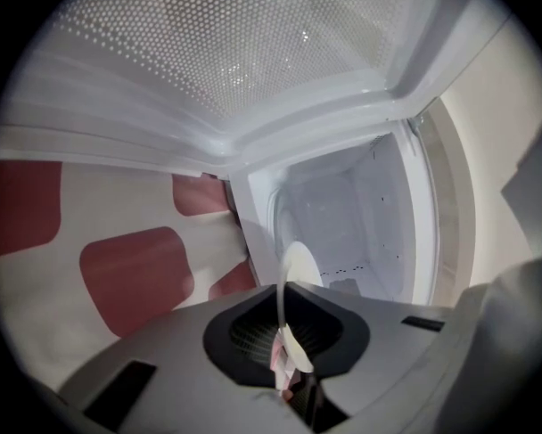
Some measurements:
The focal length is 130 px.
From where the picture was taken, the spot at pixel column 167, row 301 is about 8.0 cm away.
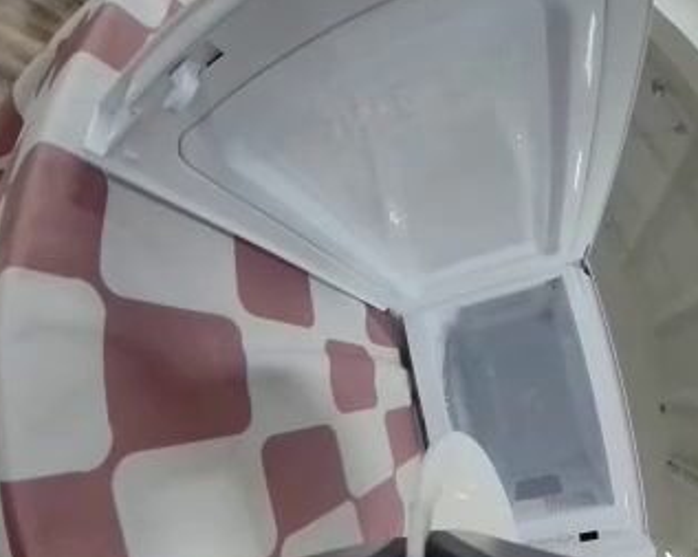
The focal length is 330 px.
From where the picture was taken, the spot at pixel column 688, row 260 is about 227.3 cm away.
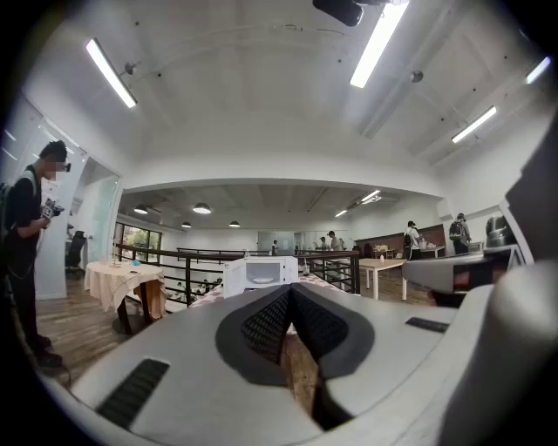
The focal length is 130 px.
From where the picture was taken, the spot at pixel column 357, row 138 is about 218.4 cm away.
